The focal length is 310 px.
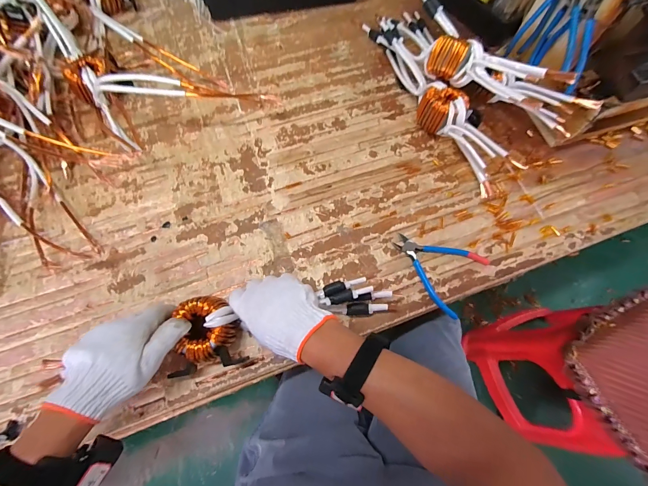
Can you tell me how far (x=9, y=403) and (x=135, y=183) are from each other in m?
0.360

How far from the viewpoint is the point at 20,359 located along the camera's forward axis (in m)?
0.432

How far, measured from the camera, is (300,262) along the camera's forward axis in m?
0.497

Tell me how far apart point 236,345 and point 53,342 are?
10.35 inches

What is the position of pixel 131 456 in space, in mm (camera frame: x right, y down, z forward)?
(-629, 696, 996)

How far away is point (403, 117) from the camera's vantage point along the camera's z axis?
61.5 centimetres

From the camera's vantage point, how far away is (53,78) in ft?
2.066

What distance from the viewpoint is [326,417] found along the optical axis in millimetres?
469

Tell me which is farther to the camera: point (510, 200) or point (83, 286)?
point (510, 200)

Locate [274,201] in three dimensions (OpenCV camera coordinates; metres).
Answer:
(-0.087, -0.073, 0.540)

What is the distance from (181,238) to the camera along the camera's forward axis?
51.0 cm

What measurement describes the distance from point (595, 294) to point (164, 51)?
1.761m

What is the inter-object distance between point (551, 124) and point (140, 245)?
76.1 centimetres

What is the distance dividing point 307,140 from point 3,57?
0.577 metres

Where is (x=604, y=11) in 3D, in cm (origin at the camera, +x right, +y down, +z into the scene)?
(43.3, -35.8, 47.2)

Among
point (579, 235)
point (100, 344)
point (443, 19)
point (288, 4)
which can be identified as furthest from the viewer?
point (288, 4)

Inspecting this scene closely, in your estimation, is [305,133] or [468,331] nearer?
[305,133]

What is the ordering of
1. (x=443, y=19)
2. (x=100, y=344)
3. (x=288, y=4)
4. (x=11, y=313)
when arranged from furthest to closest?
1. (x=288, y=4)
2. (x=443, y=19)
3. (x=11, y=313)
4. (x=100, y=344)

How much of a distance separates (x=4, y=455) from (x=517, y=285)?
155.0 cm

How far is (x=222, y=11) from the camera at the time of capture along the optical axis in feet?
2.288

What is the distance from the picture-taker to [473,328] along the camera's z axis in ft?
3.908

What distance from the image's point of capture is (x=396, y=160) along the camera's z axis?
22.59 inches
